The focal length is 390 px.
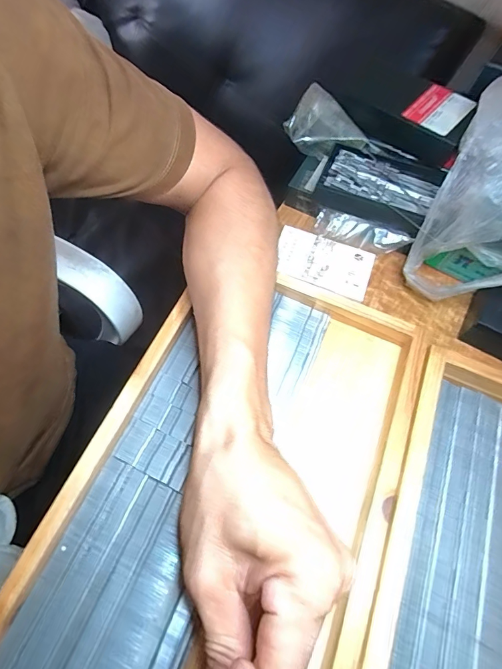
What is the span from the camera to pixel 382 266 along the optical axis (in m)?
0.403

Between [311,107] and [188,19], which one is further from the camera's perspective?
[188,19]

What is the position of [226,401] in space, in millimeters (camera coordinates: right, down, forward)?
(-17, 38, 231)

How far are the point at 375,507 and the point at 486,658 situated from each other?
0.316 feet

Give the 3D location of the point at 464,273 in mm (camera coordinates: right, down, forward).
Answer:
(194, -60, 397)

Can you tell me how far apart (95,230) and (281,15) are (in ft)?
1.906

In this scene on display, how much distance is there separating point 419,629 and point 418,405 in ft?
0.447

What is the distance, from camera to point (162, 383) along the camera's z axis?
0.305m

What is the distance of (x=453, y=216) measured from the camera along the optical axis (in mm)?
340

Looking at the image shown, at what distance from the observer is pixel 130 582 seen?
249 millimetres

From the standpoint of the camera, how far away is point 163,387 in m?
0.304

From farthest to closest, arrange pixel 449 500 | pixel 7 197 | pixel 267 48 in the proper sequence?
pixel 267 48 > pixel 449 500 > pixel 7 197

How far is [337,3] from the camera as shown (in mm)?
667

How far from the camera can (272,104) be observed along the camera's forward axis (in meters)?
0.760

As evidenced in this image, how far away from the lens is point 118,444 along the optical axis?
0.920 ft

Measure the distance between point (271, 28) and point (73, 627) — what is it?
0.972 metres

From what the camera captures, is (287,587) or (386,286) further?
(386,286)

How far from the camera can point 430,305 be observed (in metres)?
0.388

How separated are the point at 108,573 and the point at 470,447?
0.273 m

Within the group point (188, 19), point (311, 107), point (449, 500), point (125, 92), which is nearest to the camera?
point (125, 92)

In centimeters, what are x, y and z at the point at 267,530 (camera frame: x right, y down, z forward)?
(0.4, 8.7, 18.4)

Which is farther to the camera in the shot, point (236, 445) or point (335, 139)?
point (335, 139)

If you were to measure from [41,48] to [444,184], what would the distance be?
316mm
